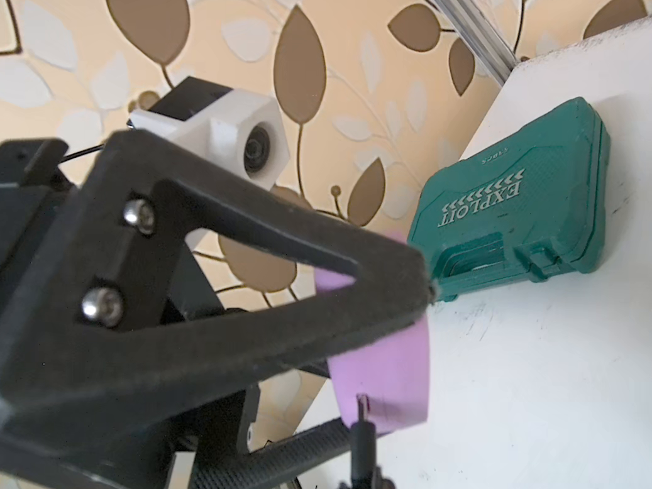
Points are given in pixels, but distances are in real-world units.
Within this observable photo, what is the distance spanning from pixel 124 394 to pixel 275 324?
3.1cm

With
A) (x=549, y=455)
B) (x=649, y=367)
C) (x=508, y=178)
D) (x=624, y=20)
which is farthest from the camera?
(x=624, y=20)

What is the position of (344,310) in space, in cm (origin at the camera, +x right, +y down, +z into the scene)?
(0.5, 1.4, 9.3)

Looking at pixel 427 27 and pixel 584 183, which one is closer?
pixel 584 183

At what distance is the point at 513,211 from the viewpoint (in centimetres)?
43.1

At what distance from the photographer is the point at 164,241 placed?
108 mm

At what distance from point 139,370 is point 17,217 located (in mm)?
50

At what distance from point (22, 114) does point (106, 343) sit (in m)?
0.583

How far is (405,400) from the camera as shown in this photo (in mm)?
111

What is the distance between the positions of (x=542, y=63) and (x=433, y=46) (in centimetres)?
18.3

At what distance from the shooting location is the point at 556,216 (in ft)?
1.240

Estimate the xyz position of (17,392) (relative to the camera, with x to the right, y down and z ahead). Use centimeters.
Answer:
(-5.3, 2.4, 7.6)

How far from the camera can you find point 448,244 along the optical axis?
498mm

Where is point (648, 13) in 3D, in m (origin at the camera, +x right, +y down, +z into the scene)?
(0.413, -0.274, 0.524)

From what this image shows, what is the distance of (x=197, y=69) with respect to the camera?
24.08 inches

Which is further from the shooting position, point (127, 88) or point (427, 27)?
point (427, 27)

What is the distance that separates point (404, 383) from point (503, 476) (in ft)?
0.957

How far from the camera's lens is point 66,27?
1.817 ft

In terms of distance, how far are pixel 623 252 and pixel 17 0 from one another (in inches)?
27.47

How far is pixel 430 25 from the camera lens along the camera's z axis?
73.0 cm

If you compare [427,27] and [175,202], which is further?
[427,27]

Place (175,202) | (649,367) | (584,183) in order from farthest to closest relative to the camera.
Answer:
1. (584,183)
2. (649,367)
3. (175,202)

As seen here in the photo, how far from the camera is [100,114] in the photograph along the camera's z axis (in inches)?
22.65
